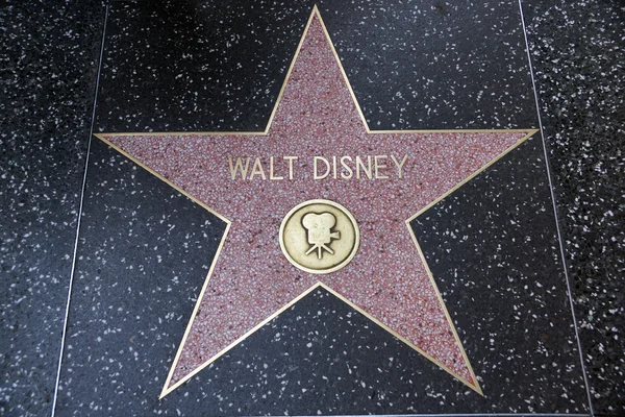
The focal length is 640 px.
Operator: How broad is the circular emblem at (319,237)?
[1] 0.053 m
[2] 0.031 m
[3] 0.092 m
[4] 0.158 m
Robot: 4
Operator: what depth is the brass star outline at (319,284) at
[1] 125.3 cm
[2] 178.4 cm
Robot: 1
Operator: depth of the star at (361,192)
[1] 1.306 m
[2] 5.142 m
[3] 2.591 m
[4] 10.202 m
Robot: 1
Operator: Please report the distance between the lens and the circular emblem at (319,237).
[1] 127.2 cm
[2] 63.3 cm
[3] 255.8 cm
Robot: 1
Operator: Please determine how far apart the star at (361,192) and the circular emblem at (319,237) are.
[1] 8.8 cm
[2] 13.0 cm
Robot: 2
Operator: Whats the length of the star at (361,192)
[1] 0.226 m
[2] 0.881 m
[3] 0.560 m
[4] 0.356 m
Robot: 2
